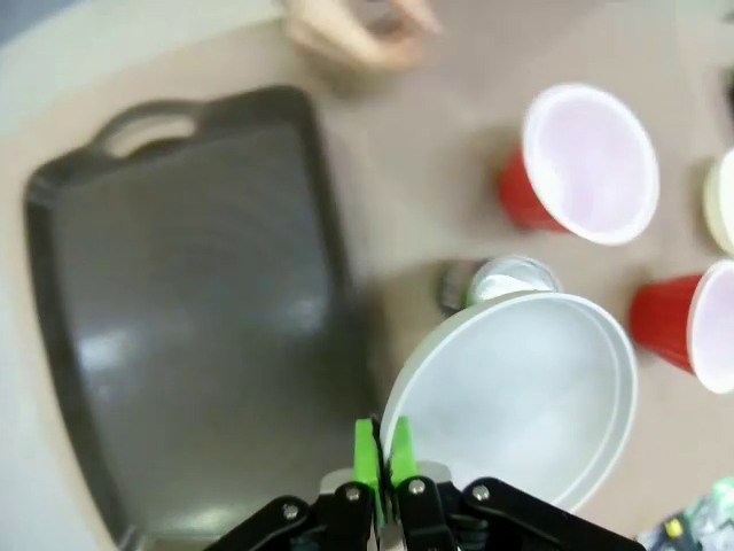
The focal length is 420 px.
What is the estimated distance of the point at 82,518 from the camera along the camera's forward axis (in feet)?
1.050

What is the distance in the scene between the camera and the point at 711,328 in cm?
22.8

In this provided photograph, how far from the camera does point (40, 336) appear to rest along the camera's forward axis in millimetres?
287

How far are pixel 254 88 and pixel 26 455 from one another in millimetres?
443

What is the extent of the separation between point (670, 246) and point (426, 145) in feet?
0.859

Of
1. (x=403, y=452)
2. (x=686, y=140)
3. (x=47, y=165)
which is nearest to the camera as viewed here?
(x=403, y=452)

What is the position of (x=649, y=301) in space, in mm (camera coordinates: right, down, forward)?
(242, 17, 299)

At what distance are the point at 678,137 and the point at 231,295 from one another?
46.2cm

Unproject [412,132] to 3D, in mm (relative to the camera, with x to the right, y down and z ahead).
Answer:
(37, -120, 320)

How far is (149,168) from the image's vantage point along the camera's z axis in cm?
31.1

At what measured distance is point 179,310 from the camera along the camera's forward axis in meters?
0.316

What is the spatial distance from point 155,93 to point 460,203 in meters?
0.283

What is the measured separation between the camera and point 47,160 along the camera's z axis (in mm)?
307

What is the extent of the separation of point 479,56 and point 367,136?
128 mm

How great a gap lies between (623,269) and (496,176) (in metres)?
0.149

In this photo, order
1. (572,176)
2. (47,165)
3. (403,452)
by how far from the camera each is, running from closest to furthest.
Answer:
1. (403,452)
2. (572,176)
3. (47,165)

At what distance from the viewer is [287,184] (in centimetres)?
31.6

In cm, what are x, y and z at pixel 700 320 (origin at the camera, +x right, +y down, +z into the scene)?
(23.7, 2.8, 22.7)

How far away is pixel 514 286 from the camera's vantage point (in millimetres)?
210

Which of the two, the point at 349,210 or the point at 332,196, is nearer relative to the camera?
the point at 332,196

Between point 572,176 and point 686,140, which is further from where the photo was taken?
point 686,140

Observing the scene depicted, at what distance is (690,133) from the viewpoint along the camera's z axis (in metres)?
0.330

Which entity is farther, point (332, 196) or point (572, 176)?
point (332, 196)
